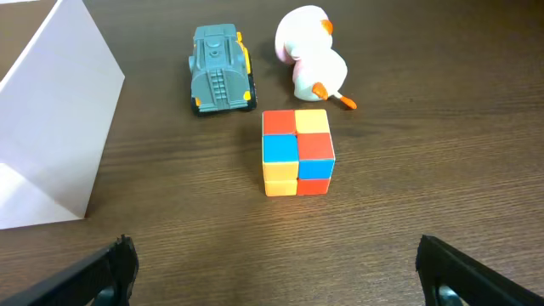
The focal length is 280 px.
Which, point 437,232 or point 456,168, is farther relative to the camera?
point 456,168

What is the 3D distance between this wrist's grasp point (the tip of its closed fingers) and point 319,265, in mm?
115

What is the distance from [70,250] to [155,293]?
0.08m

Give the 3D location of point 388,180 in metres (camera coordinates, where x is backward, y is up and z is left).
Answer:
(-0.234, -0.024, -0.102)

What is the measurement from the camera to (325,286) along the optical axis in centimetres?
18.6

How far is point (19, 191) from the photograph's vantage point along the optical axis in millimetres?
175

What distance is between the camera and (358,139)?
262mm

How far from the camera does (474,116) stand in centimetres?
27.6

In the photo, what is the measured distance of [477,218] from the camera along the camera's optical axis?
0.695 ft

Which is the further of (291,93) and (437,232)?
(291,93)

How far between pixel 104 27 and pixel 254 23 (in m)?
0.22

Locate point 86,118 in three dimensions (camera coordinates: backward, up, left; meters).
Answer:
(-0.237, 0.029, 0.158)

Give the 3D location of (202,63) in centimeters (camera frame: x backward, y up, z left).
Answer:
(-23.5, 7.6, 5.7)

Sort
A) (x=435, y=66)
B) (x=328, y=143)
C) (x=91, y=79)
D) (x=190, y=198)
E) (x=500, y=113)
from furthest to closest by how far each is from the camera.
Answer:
(x=435, y=66) > (x=500, y=113) > (x=91, y=79) > (x=190, y=198) > (x=328, y=143)

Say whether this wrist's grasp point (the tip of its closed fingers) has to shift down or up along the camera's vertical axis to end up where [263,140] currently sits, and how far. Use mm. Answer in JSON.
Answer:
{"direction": "up", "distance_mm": 43}

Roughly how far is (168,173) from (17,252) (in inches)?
4.78

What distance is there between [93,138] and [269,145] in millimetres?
166

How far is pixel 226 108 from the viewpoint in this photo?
0.26 metres

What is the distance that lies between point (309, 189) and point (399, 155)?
0.310 feet

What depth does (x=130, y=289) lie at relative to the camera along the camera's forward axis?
0.303ft

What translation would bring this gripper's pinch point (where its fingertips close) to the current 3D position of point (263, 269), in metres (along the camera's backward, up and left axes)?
(-0.100, -0.048, 0.004)

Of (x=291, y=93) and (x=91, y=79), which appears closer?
(x=91, y=79)

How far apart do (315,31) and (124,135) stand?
0.22 metres

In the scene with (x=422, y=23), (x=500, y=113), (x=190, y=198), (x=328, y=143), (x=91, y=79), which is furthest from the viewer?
(x=422, y=23)

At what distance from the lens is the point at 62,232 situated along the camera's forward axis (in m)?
0.21

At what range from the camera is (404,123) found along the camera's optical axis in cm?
27.3

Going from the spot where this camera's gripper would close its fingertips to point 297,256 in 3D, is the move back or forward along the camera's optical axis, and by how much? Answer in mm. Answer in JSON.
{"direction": "forward", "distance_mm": 104}
